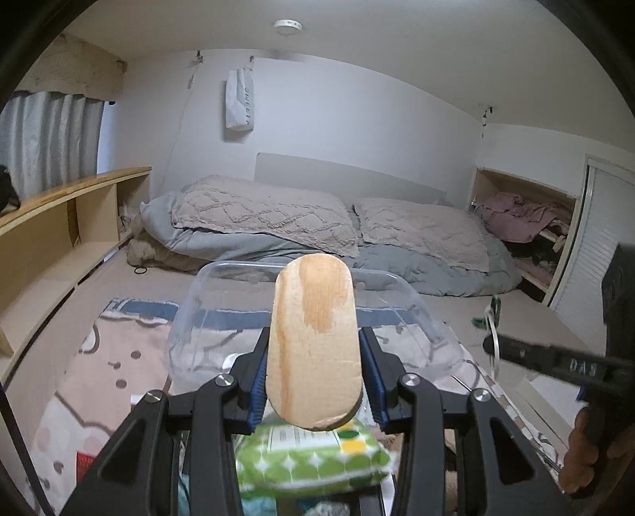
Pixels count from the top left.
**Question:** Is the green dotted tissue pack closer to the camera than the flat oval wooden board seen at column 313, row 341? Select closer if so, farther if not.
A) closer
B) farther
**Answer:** B)

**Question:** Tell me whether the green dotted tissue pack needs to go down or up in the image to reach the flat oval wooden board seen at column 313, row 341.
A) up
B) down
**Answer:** A)

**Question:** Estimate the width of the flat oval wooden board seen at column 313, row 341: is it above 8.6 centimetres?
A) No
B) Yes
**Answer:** A)

